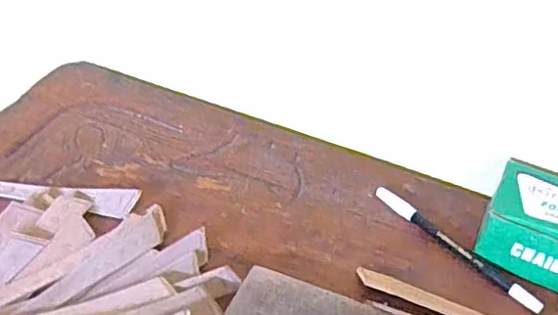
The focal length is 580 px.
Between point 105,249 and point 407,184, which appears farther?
point 407,184

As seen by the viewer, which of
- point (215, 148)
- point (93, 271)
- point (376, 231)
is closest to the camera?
point (93, 271)

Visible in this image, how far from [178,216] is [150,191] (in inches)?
1.39

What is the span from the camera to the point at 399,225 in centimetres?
44.5

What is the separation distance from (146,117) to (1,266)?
0.188 metres

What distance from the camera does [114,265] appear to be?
1.323 ft

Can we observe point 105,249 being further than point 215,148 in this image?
No

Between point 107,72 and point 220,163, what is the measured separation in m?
0.169

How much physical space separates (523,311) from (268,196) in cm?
20.9

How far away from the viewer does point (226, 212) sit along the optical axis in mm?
452

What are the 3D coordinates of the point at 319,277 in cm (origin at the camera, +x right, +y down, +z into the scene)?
(2.9, 8.6, 41.2)

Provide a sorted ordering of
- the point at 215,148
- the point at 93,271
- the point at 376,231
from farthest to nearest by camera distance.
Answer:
the point at 215,148 > the point at 376,231 > the point at 93,271

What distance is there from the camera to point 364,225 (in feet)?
1.471

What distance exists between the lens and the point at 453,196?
487 mm

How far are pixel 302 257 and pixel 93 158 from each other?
0.201 metres

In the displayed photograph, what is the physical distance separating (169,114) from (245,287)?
0.710 feet

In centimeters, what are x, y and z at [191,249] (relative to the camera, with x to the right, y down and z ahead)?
(-6.1, 6.5, 40.9)

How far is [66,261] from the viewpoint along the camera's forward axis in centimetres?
40.6

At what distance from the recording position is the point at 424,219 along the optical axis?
1.463 feet

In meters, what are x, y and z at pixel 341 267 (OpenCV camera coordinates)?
(0.046, 0.080, 0.418)

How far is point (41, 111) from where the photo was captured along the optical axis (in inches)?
21.21

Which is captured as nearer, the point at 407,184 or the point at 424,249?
the point at 424,249

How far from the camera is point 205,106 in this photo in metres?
0.557
